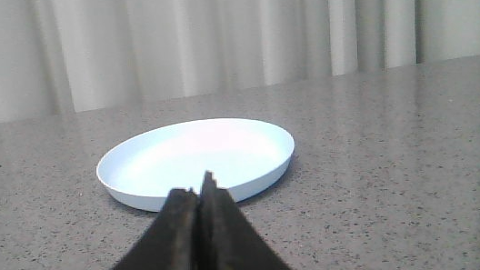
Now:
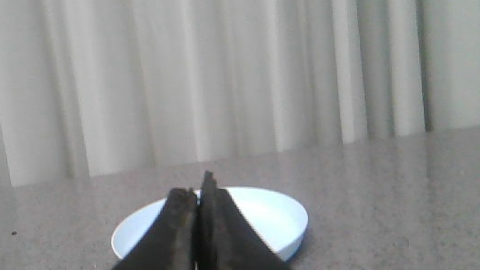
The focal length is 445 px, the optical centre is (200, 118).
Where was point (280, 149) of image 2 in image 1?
[268, 83]
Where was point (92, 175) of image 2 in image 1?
[77, 110]
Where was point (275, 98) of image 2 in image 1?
[264, 30]
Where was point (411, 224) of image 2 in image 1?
[397, 148]
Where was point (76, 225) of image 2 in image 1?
[62, 158]
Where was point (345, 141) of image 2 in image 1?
[335, 74]
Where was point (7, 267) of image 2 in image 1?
out of view
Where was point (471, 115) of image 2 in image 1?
[462, 46]
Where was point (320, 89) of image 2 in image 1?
[310, 20]
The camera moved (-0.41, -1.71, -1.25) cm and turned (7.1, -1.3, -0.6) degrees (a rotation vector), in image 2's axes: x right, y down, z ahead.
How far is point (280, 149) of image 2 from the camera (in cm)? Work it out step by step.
In image 1: (268, 83)
Lens distortion: small
Without the rotation = (268, 83) rotated by (-7.1, 1.3, 0.6) degrees = (278, 139)
Shift in y = 139 - 149 = -10 px
Pixels from centre = 139 - 118 = 21 px
Depth = (focal length * move down - pixels from centre * move ahead) / shift = (445 * (-1.71) - 21 * (-1.25)) / (-10) = (-760.95 - (-26.25)) / (-10) = -734.7 / (-10) = 73.5 cm
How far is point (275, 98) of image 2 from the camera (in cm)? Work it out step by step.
In image 1: (264, 30)
Lens distortion: small
Without the rotation = (264, 30) rotated by (-7.1, 1.3, 0.6) degrees = (274, 87)
Shift in y = 87 - 98 = -11 px
Pixels from centre = 87 - 118 = -31 px
Depth = (focal length * move down - pixels from centre * move ahead) / shift = (445 * (-1.71) - (-31) * (-1.25)) / (-11) = (-760.95 - 38.75) / (-11) = -799.7 / (-11) = 72.7 cm
